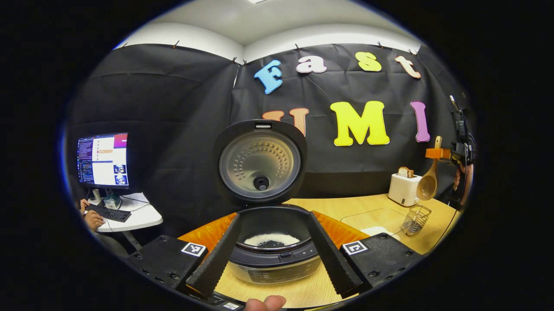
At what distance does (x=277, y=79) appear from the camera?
33.80 inches

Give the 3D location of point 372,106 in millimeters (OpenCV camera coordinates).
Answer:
(536, -320, 571)

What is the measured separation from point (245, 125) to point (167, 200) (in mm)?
855

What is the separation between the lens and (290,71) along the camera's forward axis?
0.808 meters

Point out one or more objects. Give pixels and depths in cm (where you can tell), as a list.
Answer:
- rice cooker [272,255]: 16.1 cm
- bowl [427,183]
- white toaster [403,188]
- chopstick holder [416,218]
- lid [260,162]: 31.4 cm

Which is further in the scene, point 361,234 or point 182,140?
point 182,140

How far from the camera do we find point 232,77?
975 mm

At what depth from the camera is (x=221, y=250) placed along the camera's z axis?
2.84 inches

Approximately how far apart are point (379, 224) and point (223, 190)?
551 millimetres

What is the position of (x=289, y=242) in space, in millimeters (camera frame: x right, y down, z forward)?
(35, 250, 288)

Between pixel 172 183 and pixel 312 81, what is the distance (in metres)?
1.172

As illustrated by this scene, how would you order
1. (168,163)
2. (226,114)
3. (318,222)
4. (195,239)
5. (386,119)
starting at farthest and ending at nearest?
1. (226,114)
2. (168,163)
3. (386,119)
4. (318,222)
5. (195,239)

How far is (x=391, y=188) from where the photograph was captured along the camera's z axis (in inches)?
21.01

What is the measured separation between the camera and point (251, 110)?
939 mm

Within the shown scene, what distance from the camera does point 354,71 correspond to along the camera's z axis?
59.5 cm

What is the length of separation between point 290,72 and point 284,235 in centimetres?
105.8

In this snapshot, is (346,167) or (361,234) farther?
(346,167)

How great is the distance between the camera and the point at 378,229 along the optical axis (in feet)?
0.953
